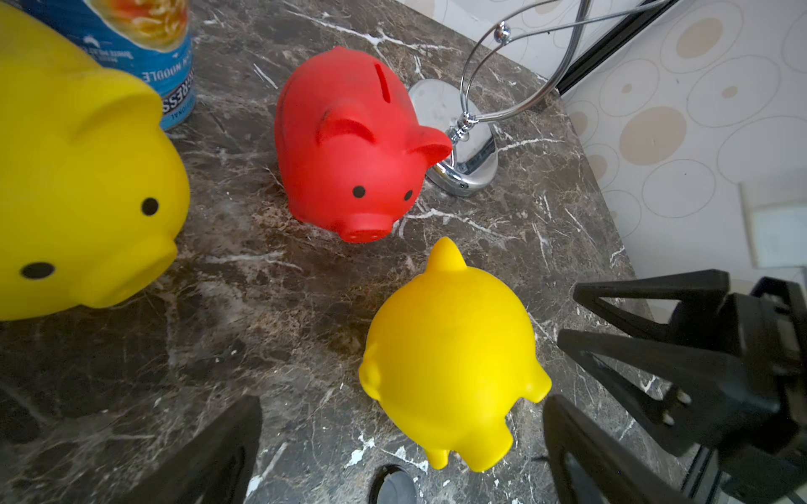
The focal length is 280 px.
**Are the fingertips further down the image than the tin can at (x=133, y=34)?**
Yes

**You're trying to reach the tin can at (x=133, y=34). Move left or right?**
Left

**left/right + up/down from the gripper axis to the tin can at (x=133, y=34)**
Left 128 mm and up 114 mm

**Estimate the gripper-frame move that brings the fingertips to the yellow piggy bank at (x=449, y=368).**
Right 26 mm, down 29 mm and forward 43 mm

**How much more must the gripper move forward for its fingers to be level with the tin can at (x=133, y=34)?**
103 mm

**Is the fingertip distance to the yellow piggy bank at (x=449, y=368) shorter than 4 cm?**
No

